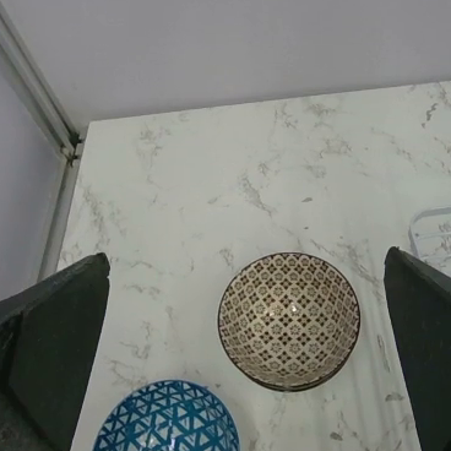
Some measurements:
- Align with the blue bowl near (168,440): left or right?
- Left.
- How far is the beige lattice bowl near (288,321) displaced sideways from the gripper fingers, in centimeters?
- 3.7 centimeters right.
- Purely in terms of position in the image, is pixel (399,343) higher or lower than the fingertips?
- Lower.
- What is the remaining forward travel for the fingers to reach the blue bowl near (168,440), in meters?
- Approx. 0.025 meters.
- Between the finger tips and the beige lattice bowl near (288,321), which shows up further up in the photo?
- The finger tips.
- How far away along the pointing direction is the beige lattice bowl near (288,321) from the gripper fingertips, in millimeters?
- Approx. 118 millimeters.
